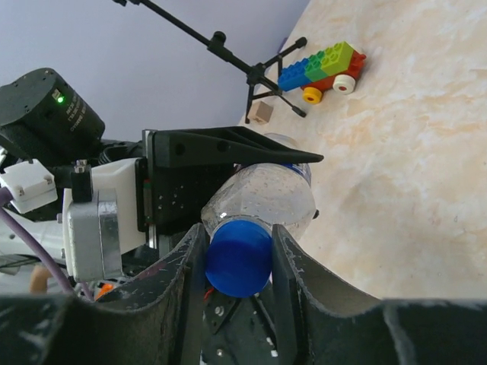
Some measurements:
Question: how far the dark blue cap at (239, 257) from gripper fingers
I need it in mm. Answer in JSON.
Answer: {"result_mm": 15}

